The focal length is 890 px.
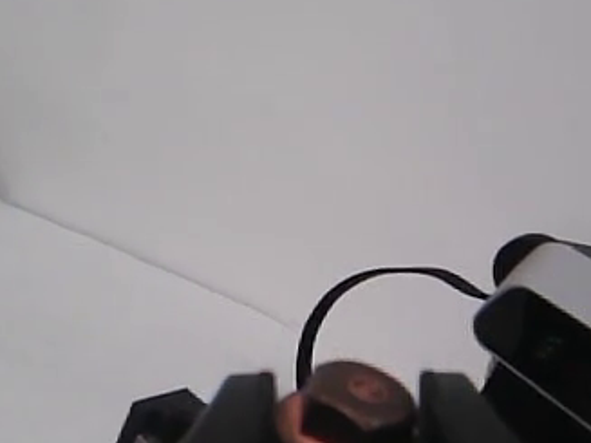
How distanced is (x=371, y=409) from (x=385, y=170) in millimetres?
666

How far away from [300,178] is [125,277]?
17.5cm

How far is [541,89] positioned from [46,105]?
456 mm

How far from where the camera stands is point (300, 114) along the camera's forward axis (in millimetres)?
786

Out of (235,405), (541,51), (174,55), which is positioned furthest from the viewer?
(174,55)

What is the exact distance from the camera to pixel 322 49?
773 mm

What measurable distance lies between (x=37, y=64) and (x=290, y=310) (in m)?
0.33

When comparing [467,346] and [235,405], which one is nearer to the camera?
[235,405]

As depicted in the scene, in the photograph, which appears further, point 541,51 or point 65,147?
point 65,147

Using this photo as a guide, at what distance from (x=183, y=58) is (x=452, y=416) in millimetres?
738

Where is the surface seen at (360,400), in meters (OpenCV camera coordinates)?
(0.008, 0.023, 0.114)

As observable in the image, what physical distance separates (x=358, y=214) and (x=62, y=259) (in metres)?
0.26

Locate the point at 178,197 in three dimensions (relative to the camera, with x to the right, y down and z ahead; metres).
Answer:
(-0.108, -0.022, 0.828)

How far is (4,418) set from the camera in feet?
1.62

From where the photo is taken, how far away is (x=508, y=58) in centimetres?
73.2

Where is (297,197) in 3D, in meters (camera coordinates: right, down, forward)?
(0.002, -0.021, 0.796)

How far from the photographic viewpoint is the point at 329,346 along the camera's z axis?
80.3 cm

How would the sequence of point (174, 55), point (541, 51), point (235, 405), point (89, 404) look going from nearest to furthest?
point (235, 405)
point (89, 404)
point (541, 51)
point (174, 55)

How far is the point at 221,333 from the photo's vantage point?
730mm

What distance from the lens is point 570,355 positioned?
19.1 cm

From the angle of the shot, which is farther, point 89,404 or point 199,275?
point 199,275

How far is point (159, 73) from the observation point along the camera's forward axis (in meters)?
0.82

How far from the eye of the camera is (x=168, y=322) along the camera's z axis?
712mm
